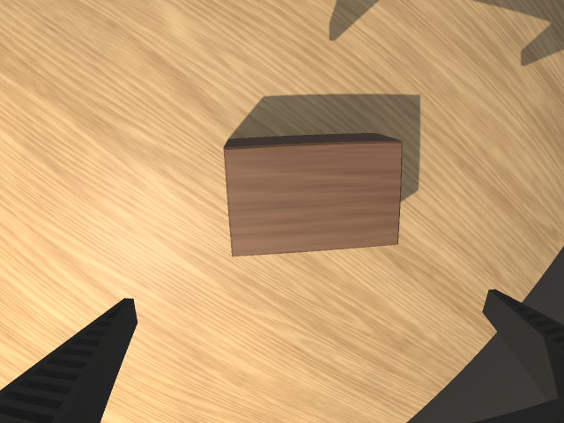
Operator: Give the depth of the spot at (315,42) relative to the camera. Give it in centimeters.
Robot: 21.2 centimeters
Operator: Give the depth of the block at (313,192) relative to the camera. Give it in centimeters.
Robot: 19.1 centimeters
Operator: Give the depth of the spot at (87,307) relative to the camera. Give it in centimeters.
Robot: 24.8 centimeters
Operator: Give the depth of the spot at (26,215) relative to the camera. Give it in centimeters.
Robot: 22.5 centimeters
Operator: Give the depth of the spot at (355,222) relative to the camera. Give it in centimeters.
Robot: 19.8 centimeters
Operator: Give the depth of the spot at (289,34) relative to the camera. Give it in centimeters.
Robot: 20.9 centimeters
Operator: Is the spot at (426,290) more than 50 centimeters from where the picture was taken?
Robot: no
